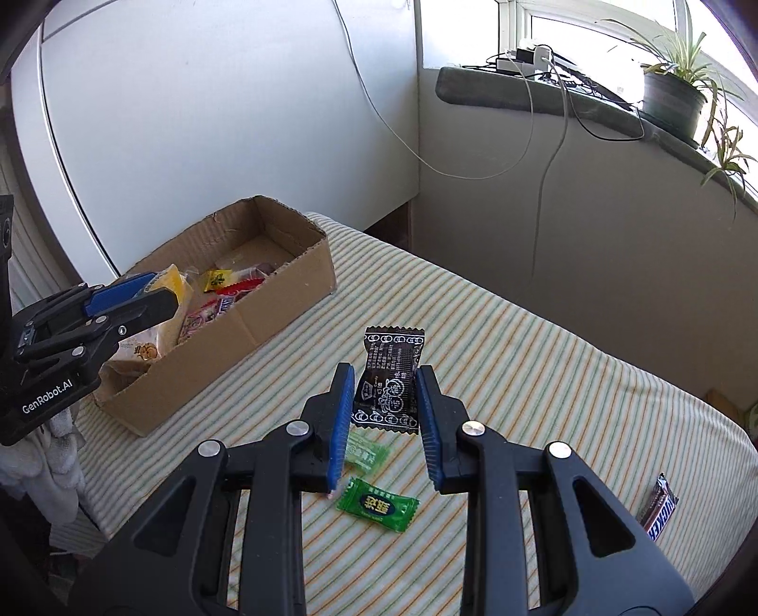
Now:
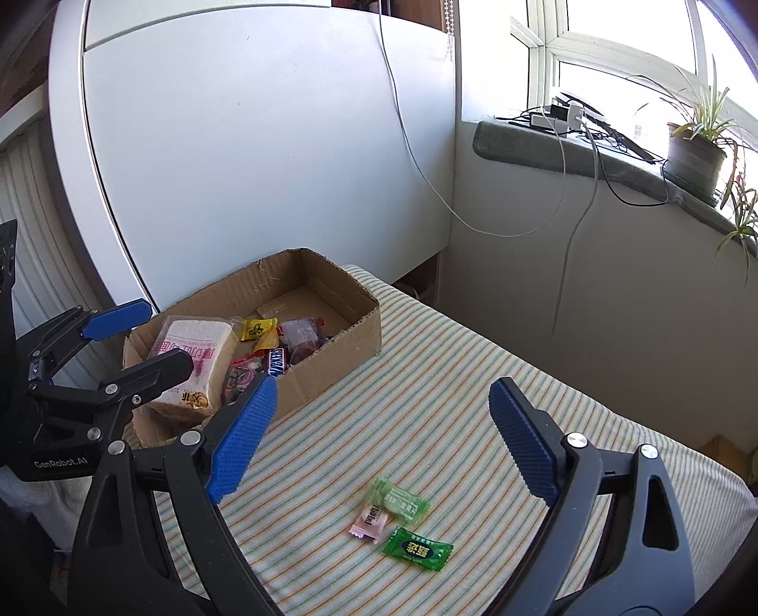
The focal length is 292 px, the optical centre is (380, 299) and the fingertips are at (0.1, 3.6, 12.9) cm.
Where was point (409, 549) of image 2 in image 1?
[367, 505]
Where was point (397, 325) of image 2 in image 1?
[354, 262]
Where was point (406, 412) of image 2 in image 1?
[362, 349]
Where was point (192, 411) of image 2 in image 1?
[142, 364]
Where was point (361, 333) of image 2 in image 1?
[308, 266]
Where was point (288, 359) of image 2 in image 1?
[236, 301]
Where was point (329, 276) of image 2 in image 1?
[281, 218]
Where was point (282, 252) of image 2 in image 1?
[236, 203]
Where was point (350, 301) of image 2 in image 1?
[300, 238]
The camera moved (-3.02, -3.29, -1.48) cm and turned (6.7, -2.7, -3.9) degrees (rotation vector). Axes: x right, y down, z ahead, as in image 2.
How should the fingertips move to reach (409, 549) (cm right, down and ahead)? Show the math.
Same point in image 1: (367, 505)
Lens distortion: too large to triangulate
Depth ≈ 14.7 cm
Right of the camera ≈ 2.0 cm
Down from the camera ≈ 17.5 cm
From the fingertips = (right, down, depth) − fingertips = (2.0, 17.5, 14.7) − (0.1, 3.6, 12.9) = (1.9, 13.9, 1.8) cm
Between the fingers? no
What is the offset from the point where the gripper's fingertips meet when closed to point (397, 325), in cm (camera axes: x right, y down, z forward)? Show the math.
Same point in image 1: (354, 262)
Lens distortion: small
Corrected for the turn = (354, 262) rotated by (-6.7, 2.7, 3.9) degrees = (369, 295)
Parallax in y = 295 − 325 = -30 px
Pixels from centre = 295 − 299 = -4 px
Depth = (focal length × move down − pixels from centre × move ahead) ÷ parallax = (292 × (-3.29) − (-4) × (-1.48)) ÷ (-30) = (-960.68 − 5.92) ÷ (-30) = -966.6 ÷ (-30) = 32.2 cm
Right of the camera = (x − centre x) × depth ÷ focal length = (397 − 380) × 32.2 ÷ 292 = 1.9 cm
Down from the camera = (y − centre y) × depth ÷ focal length = (325 − 299) × 32.2 ÷ 292 = 2.9 cm
From the fingertips = (right, down, depth) − fingertips = (1.9, 2.9, 32.2) − (0.1, 3.6, 12.9) = (1.8, -0.7, 19.3) cm
Between the fingers? no
